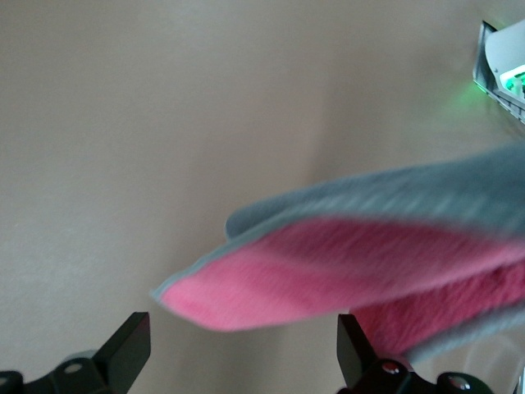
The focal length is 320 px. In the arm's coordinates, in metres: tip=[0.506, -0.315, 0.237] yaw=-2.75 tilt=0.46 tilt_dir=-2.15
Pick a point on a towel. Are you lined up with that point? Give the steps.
Towel: pixel (414, 249)
Where the gripper would land: (220, 306)
Error right in the image: about 0.074 m
Error up in the image: about 0.034 m
Image right, in the arm's axes = (cos(yaw), sin(yaw)) = (cos(-2.75), sin(-2.75)) = (-0.924, -0.382)
Image up, in the arm's axes = (-sin(yaw), cos(yaw)) = (0.382, -0.924)
Move = error right * image right + error up * image up = 0.074 * (-0.924, -0.382) + 0.034 * (0.382, -0.924) = (-0.055, -0.060) m
New position = tip + move = (0.506, -0.315) + (-0.055, -0.060) = (0.451, -0.375) m
Distance to move = sqrt((-0.055)^2 + (-0.060)^2) = 0.081 m
Lined up (within 0.02 m)? 0.081 >= 0.02, so no
